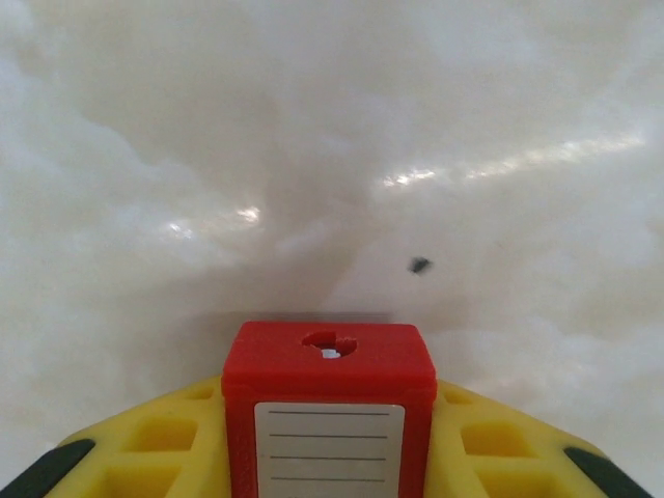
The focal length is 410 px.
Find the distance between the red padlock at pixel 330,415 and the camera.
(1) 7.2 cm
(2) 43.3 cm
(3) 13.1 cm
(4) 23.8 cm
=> (1)
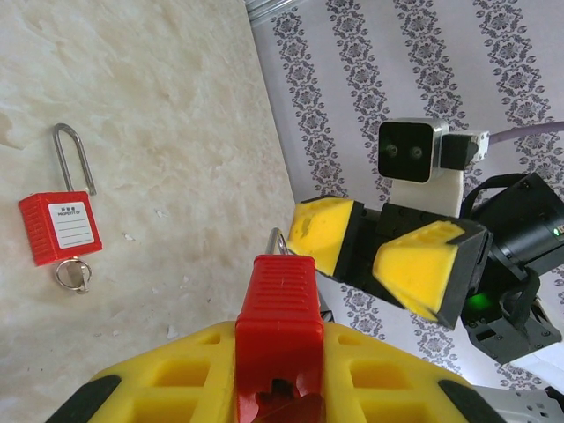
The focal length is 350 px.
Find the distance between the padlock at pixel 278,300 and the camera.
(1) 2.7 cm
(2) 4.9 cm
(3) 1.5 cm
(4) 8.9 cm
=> (4)
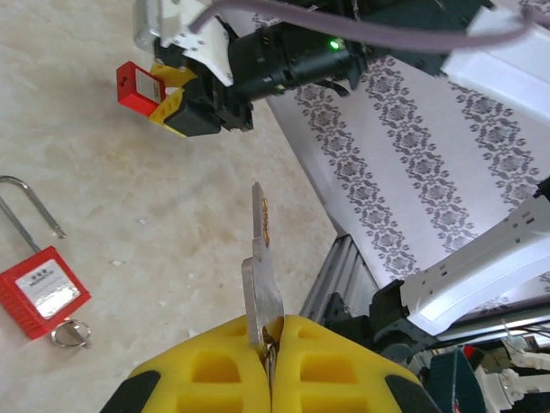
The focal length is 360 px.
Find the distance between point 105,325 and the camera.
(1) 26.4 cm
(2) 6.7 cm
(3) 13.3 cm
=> (1)
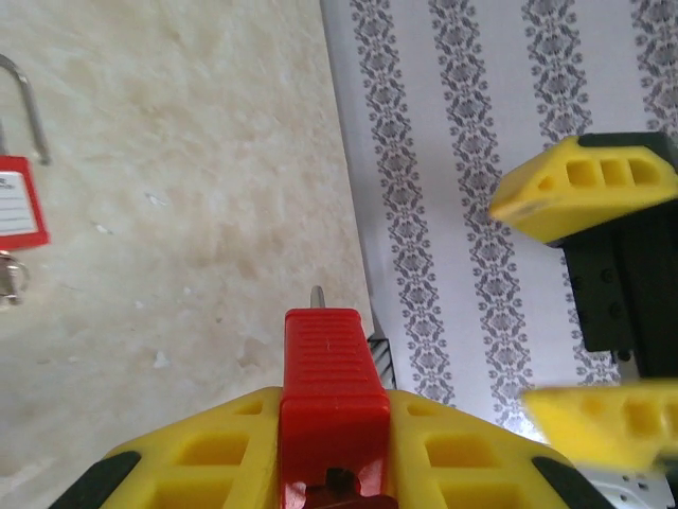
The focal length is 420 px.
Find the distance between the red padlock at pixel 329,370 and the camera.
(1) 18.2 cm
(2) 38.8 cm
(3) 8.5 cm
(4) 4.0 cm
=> (3)
